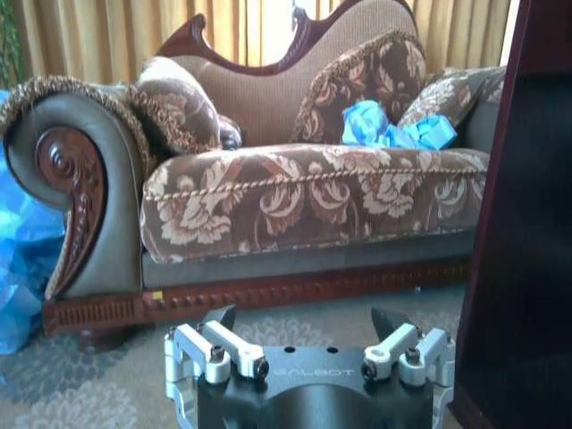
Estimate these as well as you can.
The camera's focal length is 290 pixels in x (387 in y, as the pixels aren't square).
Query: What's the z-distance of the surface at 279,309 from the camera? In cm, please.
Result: 110.8
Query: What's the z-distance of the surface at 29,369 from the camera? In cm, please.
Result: 86.3
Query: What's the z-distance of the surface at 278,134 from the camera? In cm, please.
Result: 164.2
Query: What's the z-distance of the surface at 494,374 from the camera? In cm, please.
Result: 70.5
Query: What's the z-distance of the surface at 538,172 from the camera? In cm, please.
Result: 66.4
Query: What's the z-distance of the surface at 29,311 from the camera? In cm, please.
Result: 93.6
